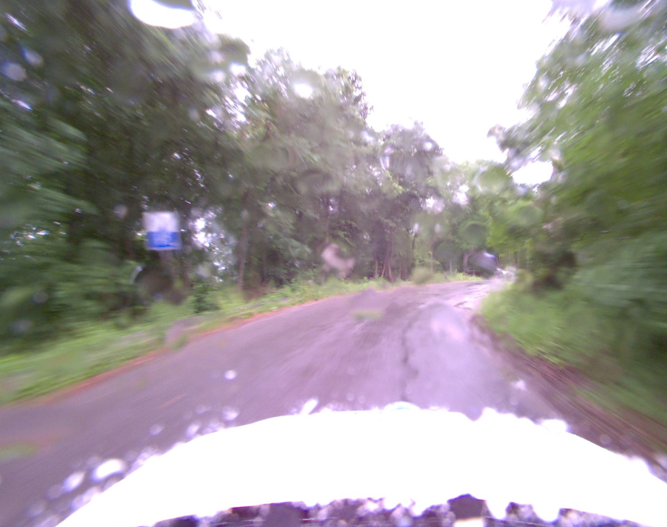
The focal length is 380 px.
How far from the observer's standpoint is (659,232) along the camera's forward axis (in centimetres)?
329

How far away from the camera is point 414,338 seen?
808cm

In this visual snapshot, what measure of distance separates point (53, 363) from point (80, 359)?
1.08 ft

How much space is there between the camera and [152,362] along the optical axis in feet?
22.4

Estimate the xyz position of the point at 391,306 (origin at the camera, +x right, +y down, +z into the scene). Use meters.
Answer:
(2.58, 1.79, 15.89)

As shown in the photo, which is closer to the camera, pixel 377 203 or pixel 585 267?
pixel 585 267

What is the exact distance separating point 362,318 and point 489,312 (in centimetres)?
393

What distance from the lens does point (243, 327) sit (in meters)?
10.00

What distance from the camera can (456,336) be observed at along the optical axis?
8.10m

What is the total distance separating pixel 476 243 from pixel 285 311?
2000 inches

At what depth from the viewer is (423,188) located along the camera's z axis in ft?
114

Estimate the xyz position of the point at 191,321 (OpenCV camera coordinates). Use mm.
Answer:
(-3214, 1337, 9237)

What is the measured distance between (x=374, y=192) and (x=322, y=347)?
32389mm

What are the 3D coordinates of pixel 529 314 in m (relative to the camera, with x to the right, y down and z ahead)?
(4.11, 1.06, 7.40)

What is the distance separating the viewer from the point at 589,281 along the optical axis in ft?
12.8

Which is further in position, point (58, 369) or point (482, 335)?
point (482, 335)

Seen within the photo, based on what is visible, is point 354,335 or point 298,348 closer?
point 298,348

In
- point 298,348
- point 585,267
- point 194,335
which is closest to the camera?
point 585,267

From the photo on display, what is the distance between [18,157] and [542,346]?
10252 mm

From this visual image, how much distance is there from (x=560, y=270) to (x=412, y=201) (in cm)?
2734

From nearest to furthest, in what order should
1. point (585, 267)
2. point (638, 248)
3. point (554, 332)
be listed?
1. point (638, 248)
2. point (585, 267)
3. point (554, 332)

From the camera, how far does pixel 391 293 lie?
22.6m

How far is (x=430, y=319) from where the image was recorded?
11246 mm
